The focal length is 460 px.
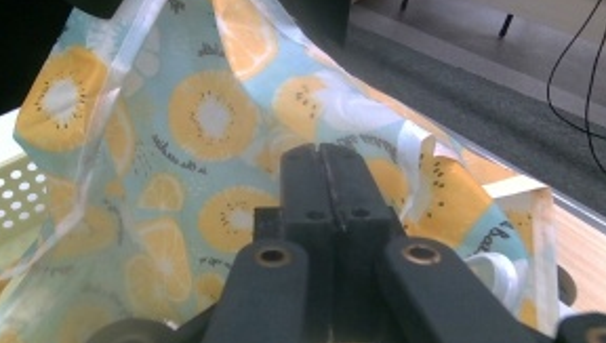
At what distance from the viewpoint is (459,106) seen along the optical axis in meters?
1.538

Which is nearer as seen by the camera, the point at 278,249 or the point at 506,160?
the point at 278,249

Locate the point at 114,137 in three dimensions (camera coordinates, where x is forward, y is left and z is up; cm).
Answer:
(18.1, 7.7, 1.4)

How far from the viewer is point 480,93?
157.5 cm

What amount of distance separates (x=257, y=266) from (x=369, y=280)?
2.3 cm

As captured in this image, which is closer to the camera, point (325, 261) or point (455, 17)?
point (325, 261)

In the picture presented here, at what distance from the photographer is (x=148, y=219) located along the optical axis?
7.29 inches

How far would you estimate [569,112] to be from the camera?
1484 millimetres

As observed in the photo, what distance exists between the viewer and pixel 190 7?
16.8 centimetres

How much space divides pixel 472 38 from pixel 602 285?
1562 millimetres

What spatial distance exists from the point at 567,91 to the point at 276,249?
1.739m

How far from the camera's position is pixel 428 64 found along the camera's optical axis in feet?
5.569

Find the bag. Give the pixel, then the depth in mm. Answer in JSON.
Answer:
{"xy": [200, 114], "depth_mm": 175}

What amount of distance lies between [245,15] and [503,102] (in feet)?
5.058

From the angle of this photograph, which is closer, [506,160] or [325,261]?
[325,261]

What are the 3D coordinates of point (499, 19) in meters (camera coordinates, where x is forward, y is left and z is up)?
(1.865, -0.790, 0.613)

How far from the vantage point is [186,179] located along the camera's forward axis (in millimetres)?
180

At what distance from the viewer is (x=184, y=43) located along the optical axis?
171 mm
